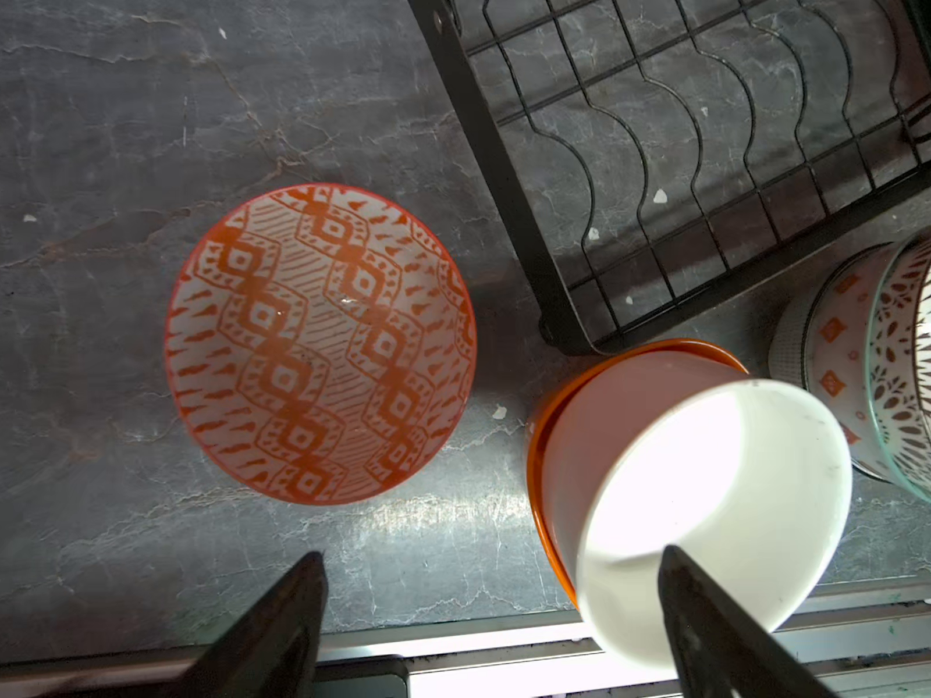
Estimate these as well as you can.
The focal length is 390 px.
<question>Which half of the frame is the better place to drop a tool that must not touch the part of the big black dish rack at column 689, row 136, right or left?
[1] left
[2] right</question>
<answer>1</answer>
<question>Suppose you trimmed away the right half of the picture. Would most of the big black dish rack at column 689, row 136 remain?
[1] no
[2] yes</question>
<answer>1</answer>
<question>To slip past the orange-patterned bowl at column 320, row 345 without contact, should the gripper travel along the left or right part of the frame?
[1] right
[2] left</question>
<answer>1</answer>
